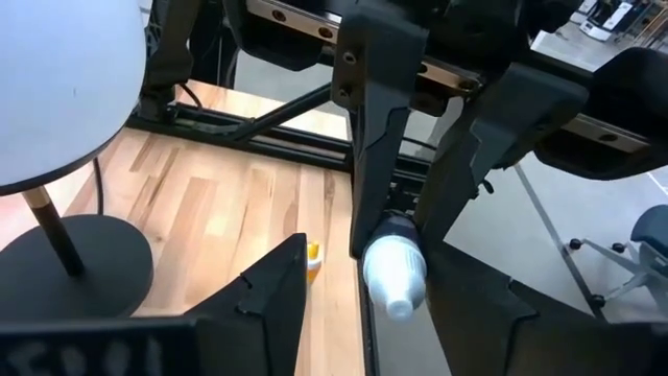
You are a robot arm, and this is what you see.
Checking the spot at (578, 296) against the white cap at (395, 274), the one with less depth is the white cap at (395, 274).
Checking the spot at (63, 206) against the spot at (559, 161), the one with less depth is the spot at (559, 161).
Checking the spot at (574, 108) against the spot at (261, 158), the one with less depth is the spot at (574, 108).
